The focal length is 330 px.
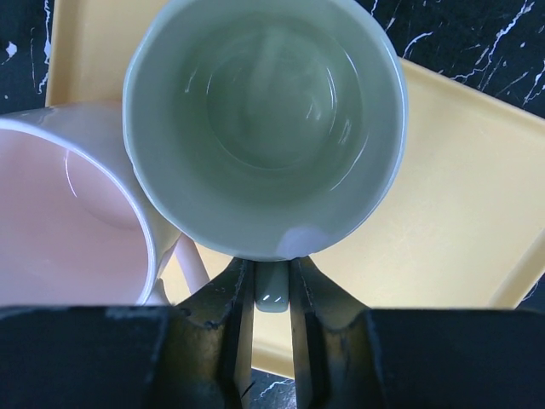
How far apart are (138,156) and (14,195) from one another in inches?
3.24

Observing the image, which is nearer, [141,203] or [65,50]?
[141,203]

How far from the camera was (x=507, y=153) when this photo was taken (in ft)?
0.625

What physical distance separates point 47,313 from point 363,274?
0.208 m

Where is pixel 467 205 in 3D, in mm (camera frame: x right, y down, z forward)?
(117, -1, 203)

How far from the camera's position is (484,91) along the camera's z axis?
0.180 metres

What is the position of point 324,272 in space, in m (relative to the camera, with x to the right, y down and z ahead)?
(0.033, 0.043, 0.223)

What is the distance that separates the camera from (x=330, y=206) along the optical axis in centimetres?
12.7

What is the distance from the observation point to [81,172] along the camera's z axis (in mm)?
187

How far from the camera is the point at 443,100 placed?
0.180 meters

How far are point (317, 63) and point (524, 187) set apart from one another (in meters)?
0.150

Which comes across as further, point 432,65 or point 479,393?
point 432,65

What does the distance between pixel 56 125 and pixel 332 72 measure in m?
0.107

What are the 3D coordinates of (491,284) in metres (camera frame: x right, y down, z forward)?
(0.147, 0.052, 0.224)

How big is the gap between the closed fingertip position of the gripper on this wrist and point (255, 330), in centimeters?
11.7

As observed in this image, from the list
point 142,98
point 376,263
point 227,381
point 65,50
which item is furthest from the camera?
point 376,263

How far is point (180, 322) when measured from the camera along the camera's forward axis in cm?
3.9

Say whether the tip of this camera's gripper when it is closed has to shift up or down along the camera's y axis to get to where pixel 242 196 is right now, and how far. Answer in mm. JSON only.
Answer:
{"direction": "up", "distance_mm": 24}

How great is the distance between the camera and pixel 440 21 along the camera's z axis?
0.551ft

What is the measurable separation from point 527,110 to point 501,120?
0.63 inches

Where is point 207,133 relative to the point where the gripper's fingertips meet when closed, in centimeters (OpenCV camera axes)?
(-3.0, -5.4, 0.5)

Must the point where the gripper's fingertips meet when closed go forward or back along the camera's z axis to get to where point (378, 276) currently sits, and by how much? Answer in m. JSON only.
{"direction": "forward", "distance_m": 0.074}

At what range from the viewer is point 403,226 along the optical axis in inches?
8.23

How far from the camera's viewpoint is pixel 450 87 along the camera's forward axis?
17.6 cm

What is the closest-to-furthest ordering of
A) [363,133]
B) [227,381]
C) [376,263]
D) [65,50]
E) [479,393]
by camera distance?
1. [479,393]
2. [227,381]
3. [363,133]
4. [65,50]
5. [376,263]

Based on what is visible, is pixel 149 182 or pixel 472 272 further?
pixel 472 272

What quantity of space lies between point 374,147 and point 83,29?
0.157 m
